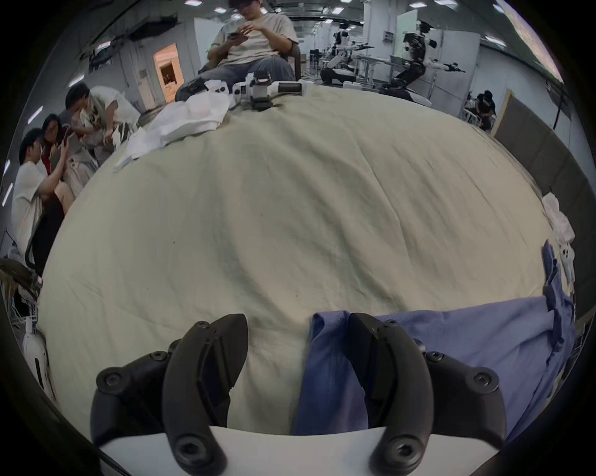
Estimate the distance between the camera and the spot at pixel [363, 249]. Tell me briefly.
Estimated at 12.7 centimeters.

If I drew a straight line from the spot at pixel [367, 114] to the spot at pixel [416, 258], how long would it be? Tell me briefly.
Best guess: 34.2 centimeters.

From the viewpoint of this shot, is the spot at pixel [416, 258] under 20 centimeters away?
yes

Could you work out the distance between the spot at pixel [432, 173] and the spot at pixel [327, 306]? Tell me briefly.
About 23.0 centimeters.

